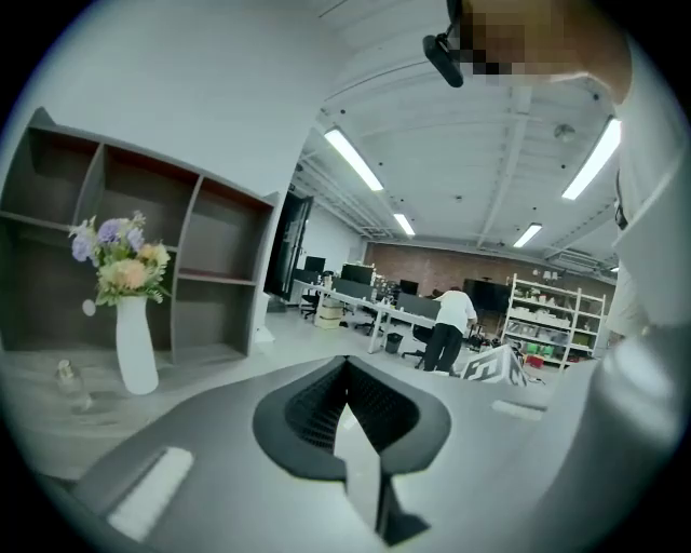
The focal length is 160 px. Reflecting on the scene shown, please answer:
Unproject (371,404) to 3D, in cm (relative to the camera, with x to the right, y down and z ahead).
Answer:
(1.5, 7.1, 7.5)

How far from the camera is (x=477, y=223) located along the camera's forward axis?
296.4 centimetres

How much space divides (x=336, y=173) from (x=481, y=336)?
4.858 m

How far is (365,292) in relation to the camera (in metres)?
2.566

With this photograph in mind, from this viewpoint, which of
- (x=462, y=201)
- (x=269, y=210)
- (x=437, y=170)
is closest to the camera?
(x=269, y=210)

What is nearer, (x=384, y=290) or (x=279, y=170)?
(x=279, y=170)

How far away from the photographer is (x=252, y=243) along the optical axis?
0.562 metres

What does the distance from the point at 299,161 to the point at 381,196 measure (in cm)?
162.3

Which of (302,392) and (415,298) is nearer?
(302,392)

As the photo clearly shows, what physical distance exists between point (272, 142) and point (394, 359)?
9.064 feet

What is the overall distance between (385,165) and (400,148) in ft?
1.468

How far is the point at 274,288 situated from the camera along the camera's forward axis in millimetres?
3512

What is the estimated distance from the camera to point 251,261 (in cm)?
54.8

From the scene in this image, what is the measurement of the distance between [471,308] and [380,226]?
11.481 feet

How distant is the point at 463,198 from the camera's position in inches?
93.84

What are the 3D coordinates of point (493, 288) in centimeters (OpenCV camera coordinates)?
(385.5, 32.5, 333.4)

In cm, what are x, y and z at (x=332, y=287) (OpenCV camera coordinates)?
(-23.3, 21.2, 298.0)

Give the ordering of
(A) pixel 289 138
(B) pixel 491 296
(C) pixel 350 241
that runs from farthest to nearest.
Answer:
(C) pixel 350 241 → (B) pixel 491 296 → (A) pixel 289 138

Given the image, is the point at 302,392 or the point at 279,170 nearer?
the point at 302,392

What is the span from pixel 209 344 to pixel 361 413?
2.235 feet

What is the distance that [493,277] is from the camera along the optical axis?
3.419m

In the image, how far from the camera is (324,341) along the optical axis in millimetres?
2467

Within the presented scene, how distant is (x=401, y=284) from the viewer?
15.440 feet
